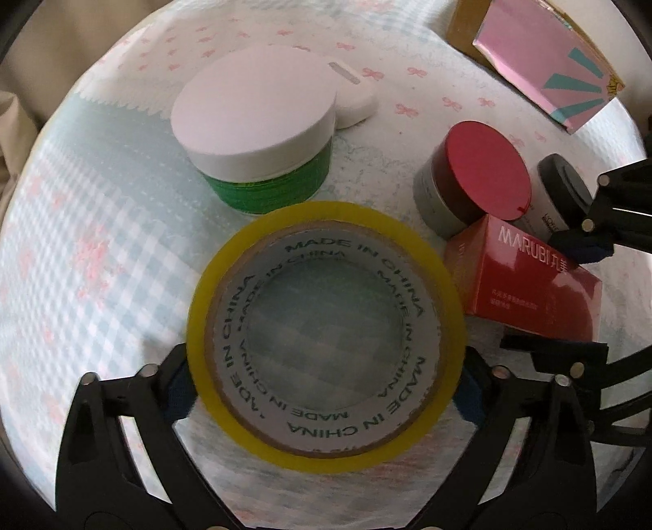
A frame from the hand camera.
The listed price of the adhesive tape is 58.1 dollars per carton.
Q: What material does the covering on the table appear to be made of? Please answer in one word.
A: Fabric
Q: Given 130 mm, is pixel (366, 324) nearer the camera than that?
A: yep
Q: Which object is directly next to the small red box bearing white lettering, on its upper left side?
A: A jar with a red lid
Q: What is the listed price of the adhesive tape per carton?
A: The listed price is 58.1 dollars per carton.
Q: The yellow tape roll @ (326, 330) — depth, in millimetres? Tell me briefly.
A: Roughly 103 mm.
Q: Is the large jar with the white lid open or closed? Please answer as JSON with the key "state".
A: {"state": "closed"}
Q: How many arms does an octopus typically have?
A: Eight arms
